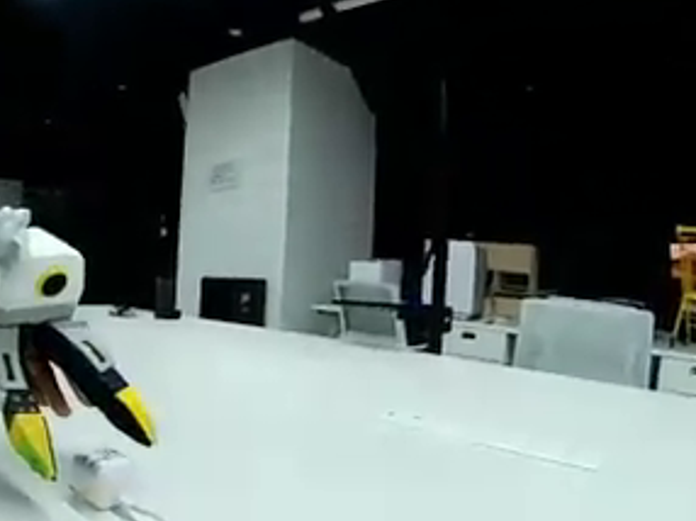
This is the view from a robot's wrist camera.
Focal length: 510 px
distance from camera to pixel x=451, y=276? A rough figure will do. Tell me briefly.
Its depth is about 265 cm.

What's the distance from my viewpoint to pixel x=208, y=429? A rough figure will do. Tell me briefly.
Pixel x=208, y=429 sits about 50 cm away.

Which has the larger depth value, pixel x=531, y=497 or pixel x=86, y=471? Tell me briefly.
Pixel x=531, y=497, by depth.

Between pixel x=86, y=471 and pixel x=237, y=451, how far is it? A rough figure will do. Tell me briefly.
~17 cm

distance from camera to pixel x=237, y=451? A rough figure will do. Tell me briefly.
Approximately 44 cm.

Can you tell how far pixel x=358, y=139 is from the camera? A rough figure will do. Tell me briefly.
380 cm.

What distance is pixel x=324, y=103 from the camera at? A rough figure will do. Tell me briefly.
It's about 344 cm away.

